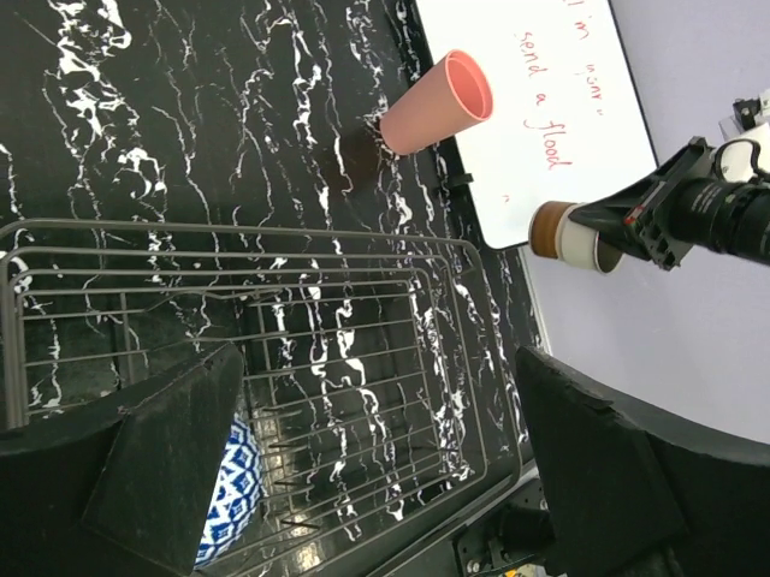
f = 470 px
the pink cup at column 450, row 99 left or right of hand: right
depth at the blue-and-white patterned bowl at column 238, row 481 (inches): 11.3
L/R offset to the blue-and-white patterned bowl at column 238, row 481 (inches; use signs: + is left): +3.5
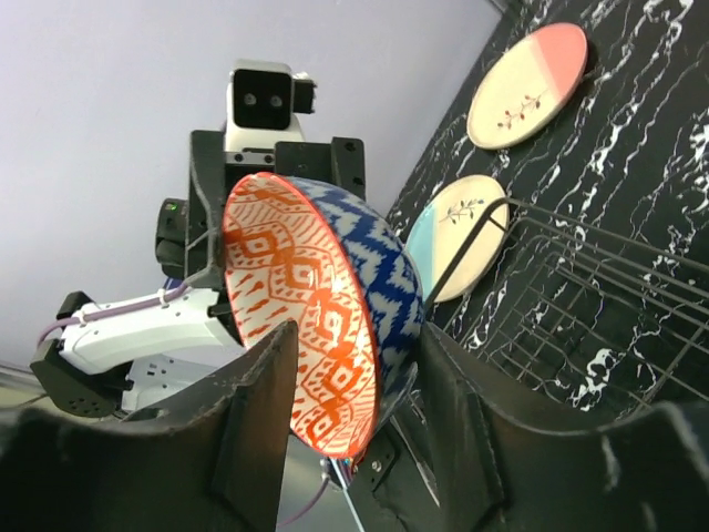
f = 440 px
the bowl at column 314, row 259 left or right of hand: left
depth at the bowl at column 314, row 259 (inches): 7.1
